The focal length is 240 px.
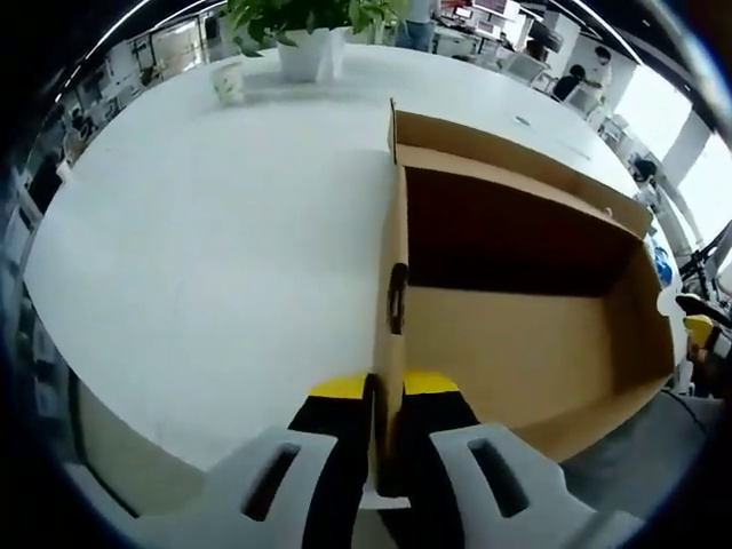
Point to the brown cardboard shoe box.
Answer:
(515, 343)

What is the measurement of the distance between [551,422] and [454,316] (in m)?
0.134

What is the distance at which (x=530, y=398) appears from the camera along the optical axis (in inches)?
5.53

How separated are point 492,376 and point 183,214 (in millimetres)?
333

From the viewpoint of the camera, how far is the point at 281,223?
20.6 cm

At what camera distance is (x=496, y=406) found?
0.451ft

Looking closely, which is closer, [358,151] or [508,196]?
[508,196]

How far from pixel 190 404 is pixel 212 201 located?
0.660 feet

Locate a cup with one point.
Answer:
[229,80]

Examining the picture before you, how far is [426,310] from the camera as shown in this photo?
17.1cm

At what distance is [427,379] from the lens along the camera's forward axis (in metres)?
0.090

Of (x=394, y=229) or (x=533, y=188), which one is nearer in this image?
(x=394, y=229)

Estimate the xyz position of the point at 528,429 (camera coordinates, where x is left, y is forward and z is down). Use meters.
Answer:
(-0.117, 0.127, 0.126)

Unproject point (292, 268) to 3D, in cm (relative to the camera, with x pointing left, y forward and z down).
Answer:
(6.7, 18.6, 0.2)

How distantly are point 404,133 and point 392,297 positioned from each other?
207 mm

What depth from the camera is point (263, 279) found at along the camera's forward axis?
0.586 ft

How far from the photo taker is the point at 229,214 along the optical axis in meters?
0.206

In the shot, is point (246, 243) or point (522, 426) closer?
point (522, 426)

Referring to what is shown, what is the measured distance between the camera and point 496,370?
0.151 meters

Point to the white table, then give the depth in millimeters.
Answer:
[229, 252], 187 millimeters
